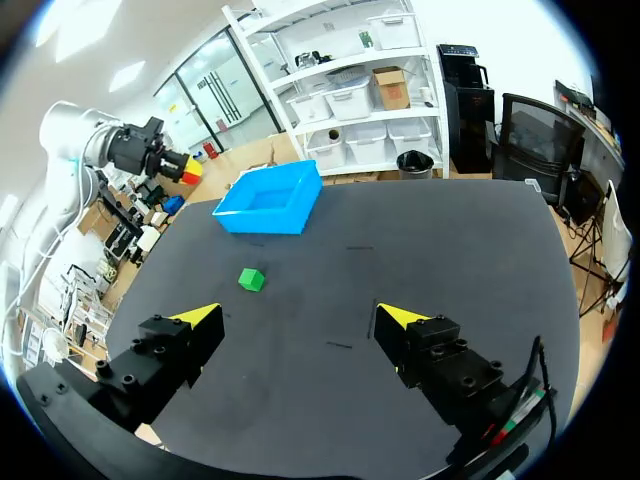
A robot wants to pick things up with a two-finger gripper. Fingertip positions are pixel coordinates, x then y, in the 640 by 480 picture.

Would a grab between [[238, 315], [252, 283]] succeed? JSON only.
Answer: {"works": false, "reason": "finger_hits_object"}

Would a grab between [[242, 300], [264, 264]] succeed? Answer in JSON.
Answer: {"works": true}

